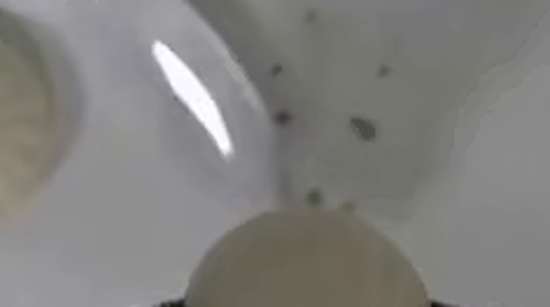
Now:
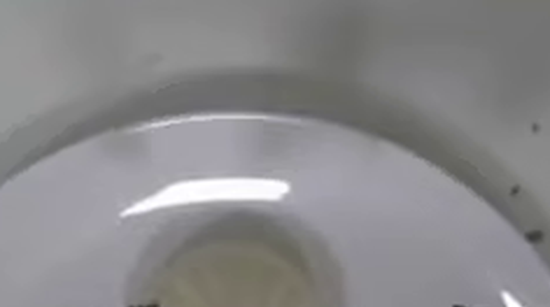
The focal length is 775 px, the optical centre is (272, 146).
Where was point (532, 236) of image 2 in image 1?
[280, 117]
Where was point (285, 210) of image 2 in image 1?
[44, 21]
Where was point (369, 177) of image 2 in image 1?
[135, 10]
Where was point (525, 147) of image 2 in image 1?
[297, 33]
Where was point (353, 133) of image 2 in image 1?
out of view
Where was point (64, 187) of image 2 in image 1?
out of view
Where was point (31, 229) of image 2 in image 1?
out of view
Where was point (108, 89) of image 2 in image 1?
out of view
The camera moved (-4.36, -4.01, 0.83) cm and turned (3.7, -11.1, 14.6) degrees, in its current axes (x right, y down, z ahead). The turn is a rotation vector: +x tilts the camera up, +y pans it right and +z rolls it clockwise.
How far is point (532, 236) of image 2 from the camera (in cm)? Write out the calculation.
Same point in image 1: (280, 117)
Lens distortion: small
Without the rotation = (280, 117) rotated by (-3.7, 11.1, -14.6) degrees = (429, 146)
Shift in x = 429 - 532 = -103 px
Pixels from centre = 429 - 272 = 157 px
Depth = (focal length * move right - pixels from centre * move ahead) / shift = (775 * (-4.36) - 157 * 0.83) / (-103) = (-3379 - 130.31) / (-103) = -3509.31 / (-103) = 34.1 cm
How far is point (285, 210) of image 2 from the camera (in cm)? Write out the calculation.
Same point in image 1: (44, 21)
Lens distortion: small
Without the rotation = (44, 21) rotated by (-3.7, 11.1, -14.6) degrees = (183, 115)
Shift in x = 183 - 285 = -102 px
Pixels from centre = 183 - 272 = -89 px
Depth = (focal length * move right - pixels from centre * move ahead) / shift = (775 * (-4.36) - (-89) * 0.83) / (-102) = (-3379 - (-73.87)) / (-102) = -3305.13 / (-102) = 32.4 cm
